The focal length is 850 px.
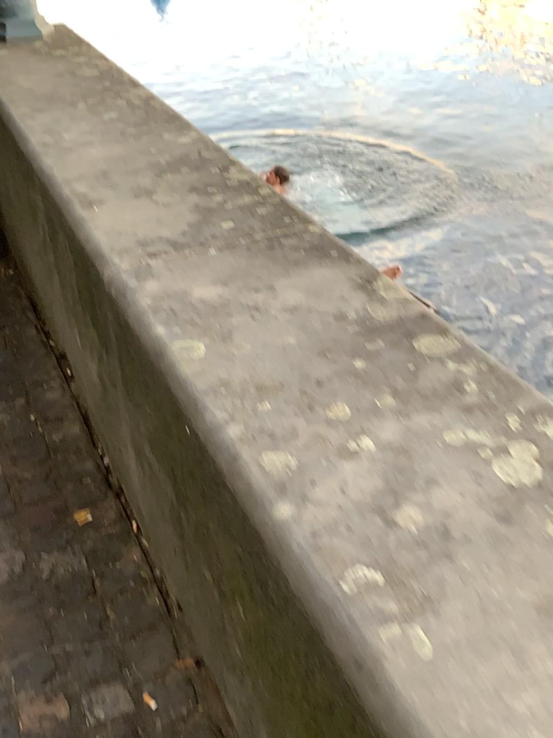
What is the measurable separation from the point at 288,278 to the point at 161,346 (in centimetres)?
28

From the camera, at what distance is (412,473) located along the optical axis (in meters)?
1.02

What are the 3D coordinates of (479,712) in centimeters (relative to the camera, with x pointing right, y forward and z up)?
(18, 74, -30)

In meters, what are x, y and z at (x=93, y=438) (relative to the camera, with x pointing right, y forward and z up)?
(-0.50, 2.34, -0.19)

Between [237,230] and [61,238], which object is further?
[61,238]

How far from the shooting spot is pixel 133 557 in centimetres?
192

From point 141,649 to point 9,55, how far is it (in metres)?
2.20

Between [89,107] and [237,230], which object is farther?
[89,107]

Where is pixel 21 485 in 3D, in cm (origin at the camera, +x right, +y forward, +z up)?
(-65, 219, -30)

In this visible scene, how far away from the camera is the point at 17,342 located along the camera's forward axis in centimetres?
286

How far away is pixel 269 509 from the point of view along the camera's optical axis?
3.23 feet

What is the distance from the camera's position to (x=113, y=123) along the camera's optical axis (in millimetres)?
2268

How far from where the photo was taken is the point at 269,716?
3.82 ft

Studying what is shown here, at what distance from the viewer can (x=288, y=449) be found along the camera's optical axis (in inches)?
41.9

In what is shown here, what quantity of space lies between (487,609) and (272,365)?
51cm

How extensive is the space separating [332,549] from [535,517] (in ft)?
0.76

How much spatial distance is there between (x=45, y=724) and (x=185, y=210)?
102 cm

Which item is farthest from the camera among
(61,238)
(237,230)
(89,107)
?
(89,107)

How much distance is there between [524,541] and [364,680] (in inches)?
9.7

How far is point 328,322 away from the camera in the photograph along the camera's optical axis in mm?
1321

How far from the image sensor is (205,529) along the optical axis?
1.22 meters

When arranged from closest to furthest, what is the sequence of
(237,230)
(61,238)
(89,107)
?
1. (237,230)
2. (61,238)
3. (89,107)
